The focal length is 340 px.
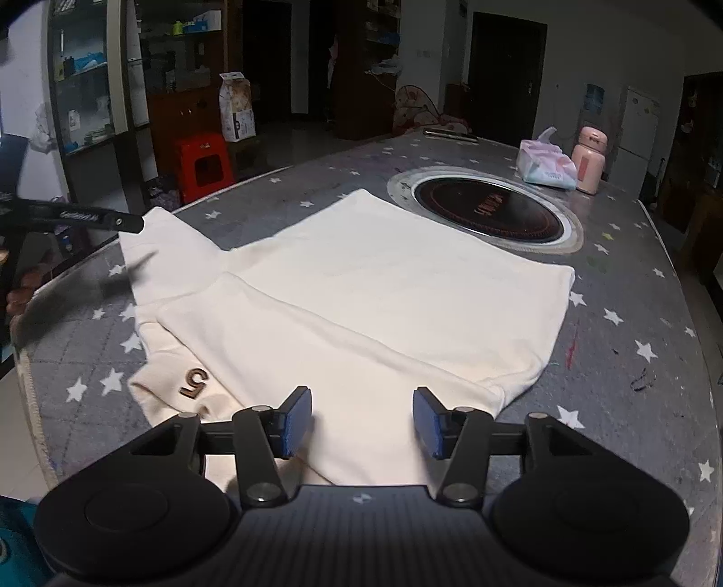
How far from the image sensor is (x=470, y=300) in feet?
0.88

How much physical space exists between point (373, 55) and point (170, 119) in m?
2.67

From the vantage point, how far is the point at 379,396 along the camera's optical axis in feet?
0.64

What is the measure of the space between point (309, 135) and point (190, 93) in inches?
88.44

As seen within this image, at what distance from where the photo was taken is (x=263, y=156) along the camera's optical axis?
218.6cm

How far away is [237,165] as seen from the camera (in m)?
2.01

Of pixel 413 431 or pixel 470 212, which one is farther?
pixel 470 212

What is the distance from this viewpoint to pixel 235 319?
23.1 centimetres

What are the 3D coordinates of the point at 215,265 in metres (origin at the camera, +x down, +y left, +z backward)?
(-0.043, 0.134, -0.286)

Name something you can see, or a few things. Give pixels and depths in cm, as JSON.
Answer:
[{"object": "tissue pack", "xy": [549, 165], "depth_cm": 54.5}, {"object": "round cooktop", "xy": [488, 210], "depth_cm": 45.4}, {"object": "shirt", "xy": [362, 289], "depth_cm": 27.6}, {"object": "table", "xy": [633, 289], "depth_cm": 31.5}, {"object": "pink bottle", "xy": [588, 160], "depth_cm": 54.9}]

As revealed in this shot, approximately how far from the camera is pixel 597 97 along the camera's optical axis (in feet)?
9.38

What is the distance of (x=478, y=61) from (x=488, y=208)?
4.72 meters

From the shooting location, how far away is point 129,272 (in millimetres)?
294

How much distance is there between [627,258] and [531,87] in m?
4.61

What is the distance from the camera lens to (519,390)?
0.20 m

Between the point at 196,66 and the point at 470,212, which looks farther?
the point at 196,66

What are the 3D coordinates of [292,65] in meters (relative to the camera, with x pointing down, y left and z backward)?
(-3.588, 1.006, -3.833)

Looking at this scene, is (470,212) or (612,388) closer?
(612,388)
